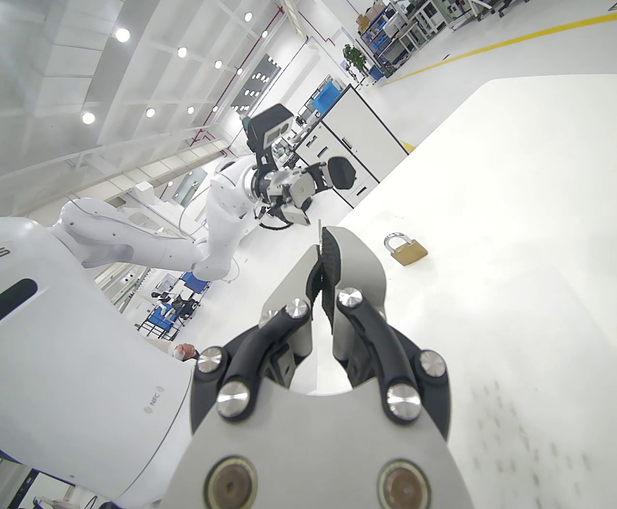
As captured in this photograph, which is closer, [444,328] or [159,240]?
[444,328]

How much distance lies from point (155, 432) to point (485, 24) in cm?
504.9

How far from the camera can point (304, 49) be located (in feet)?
17.85

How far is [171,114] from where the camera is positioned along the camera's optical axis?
4772 mm

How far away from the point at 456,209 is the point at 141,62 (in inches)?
194.57

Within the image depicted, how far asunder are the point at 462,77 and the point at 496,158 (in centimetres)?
301.2

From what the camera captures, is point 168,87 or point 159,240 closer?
point 159,240

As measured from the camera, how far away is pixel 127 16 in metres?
2.49

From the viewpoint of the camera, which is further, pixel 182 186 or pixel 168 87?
pixel 182 186

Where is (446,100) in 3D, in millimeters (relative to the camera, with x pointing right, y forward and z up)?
(1449, 2386, 1522)

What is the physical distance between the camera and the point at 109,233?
434 millimetres

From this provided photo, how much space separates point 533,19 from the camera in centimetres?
196.4

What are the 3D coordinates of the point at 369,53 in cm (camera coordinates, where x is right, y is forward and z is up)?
(134.2, 513.4, 438.5)

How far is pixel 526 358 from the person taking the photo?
174 mm

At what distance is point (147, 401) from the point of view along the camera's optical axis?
316 millimetres

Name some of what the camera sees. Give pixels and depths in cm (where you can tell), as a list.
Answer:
- padlock [408,248]: 34.7 cm
- key [319,231]

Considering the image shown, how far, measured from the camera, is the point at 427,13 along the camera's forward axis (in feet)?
14.33

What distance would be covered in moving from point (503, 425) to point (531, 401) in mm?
27
